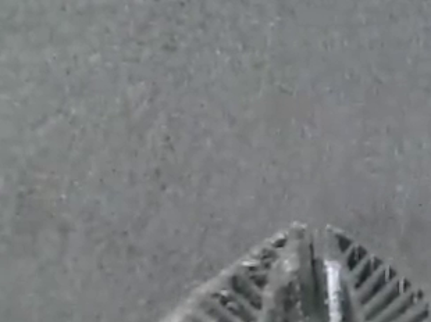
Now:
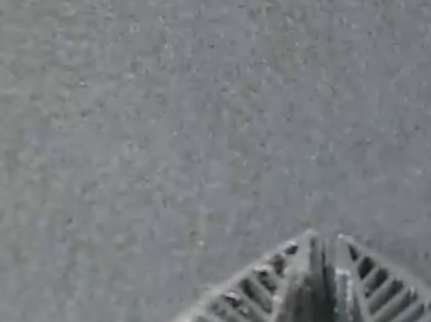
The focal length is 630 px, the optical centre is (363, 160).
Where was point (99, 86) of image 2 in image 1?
out of view
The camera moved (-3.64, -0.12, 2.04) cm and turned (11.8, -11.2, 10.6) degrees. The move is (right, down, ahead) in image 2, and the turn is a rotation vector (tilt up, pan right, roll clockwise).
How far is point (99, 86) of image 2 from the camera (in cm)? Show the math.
In image 1: out of view, so can't triangulate
Depth by eye ≈ 14.6 cm
